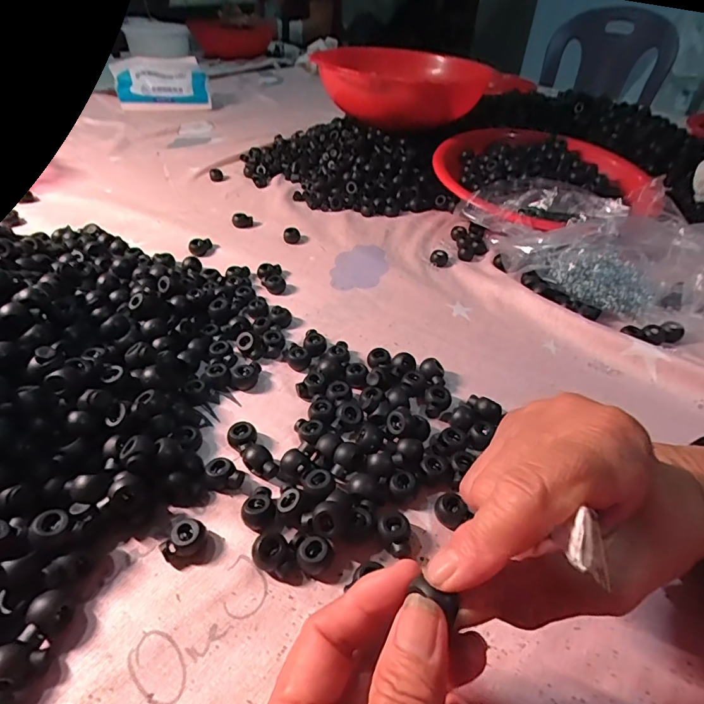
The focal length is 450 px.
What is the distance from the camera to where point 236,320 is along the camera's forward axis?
353 millimetres

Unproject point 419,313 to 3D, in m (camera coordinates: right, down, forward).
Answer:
(0.059, -0.034, 0.391)

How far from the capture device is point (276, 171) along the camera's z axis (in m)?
0.605

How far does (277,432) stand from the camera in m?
0.291

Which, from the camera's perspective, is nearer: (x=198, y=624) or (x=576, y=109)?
(x=198, y=624)

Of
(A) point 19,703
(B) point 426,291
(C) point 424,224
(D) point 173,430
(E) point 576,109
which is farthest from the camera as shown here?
(E) point 576,109

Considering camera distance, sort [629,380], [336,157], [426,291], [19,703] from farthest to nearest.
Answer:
1. [336,157]
2. [426,291]
3. [629,380]
4. [19,703]

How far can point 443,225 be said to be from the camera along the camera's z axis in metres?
0.516

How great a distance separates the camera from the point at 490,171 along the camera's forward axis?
52.7 cm

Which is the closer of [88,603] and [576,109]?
[88,603]

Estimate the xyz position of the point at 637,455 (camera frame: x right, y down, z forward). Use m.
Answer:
(0.101, 0.036, 0.158)

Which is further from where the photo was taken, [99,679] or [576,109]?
[576,109]

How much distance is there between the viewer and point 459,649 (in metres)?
0.158

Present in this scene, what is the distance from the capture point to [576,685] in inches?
7.71

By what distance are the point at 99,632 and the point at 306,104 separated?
2.942ft

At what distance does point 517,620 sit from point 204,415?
0.217m

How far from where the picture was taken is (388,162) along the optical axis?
1.852 ft

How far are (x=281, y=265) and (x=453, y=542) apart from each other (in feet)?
1.098

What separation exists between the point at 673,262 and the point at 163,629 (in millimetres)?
490

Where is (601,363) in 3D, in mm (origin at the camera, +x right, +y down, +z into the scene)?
(192, 9, 346)

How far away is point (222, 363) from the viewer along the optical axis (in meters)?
0.325

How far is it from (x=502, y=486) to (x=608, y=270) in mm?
327

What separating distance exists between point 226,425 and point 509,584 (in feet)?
0.640
